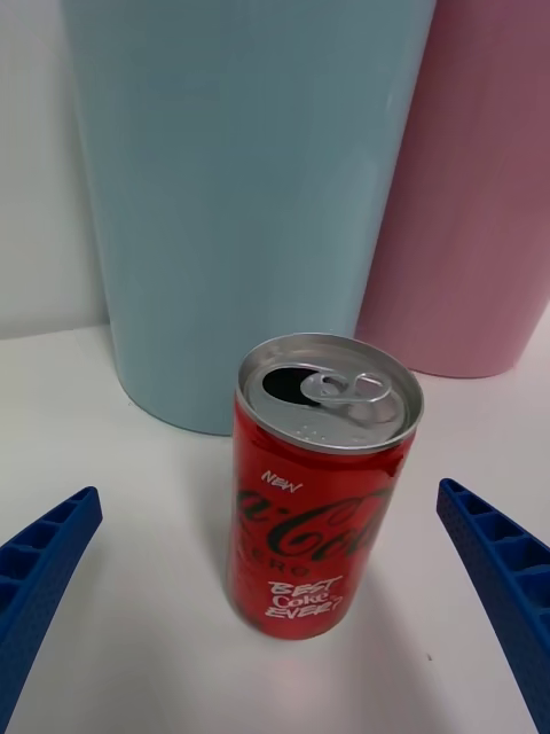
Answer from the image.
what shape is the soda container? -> It's a cylinder.
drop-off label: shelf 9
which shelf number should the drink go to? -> It should go to shelf 9.
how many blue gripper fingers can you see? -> Two blue gripper fingers are visible.
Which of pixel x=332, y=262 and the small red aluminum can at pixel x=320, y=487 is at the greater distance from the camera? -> Pixel x=332, y=262.
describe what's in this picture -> An opened red Coca-Cola can stands on a white surface between two blue gripper fingers, with a light blue and a pink cylindrical container behind it.
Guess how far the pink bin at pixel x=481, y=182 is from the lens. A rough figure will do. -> About 0.24 m.
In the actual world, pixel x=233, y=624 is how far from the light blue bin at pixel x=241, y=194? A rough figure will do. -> About 0.16 m.
